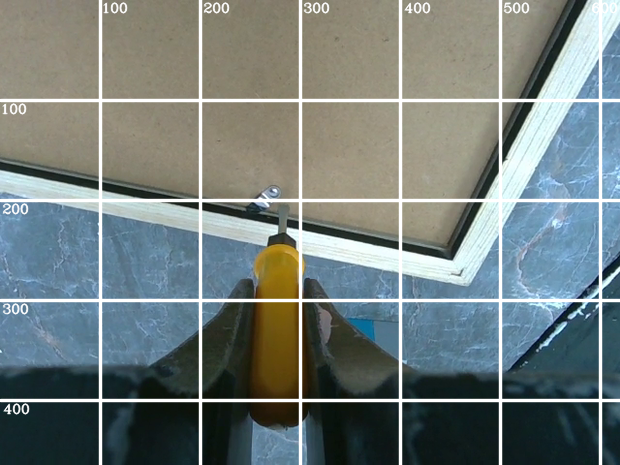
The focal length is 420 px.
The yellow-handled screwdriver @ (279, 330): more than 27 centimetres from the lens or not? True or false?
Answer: False.
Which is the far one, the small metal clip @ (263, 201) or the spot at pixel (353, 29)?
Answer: The small metal clip @ (263, 201) is the farther one.
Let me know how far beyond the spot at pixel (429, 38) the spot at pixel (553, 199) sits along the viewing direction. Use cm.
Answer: 5.1 centimetres, approximately.
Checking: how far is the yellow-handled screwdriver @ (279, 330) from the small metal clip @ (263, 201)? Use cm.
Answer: Straight line: 11.6 centimetres.
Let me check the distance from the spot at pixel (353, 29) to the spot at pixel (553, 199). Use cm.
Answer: Looks like 13.7 centimetres.
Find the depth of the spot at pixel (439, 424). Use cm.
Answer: The depth is 3.2 centimetres.
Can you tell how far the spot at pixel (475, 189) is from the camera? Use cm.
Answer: The depth is 20.8 centimetres.
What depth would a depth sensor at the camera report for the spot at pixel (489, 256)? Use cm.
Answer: I'd say 24.7 centimetres.
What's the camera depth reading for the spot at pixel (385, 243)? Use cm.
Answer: Depth: 22.5 centimetres.
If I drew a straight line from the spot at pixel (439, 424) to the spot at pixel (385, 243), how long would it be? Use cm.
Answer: Approximately 19.5 centimetres.
